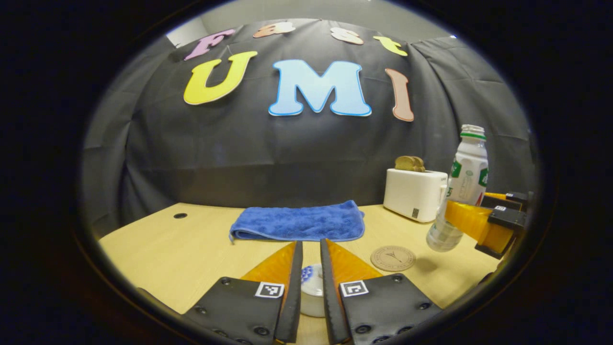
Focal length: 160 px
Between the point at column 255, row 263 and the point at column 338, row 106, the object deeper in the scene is the point at column 338, row 106.
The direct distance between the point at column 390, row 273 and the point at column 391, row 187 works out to 16.6 in.
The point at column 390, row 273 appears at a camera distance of 7.8 in.
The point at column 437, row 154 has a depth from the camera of 25.2 in.
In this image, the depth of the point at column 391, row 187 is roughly 21.6 in.
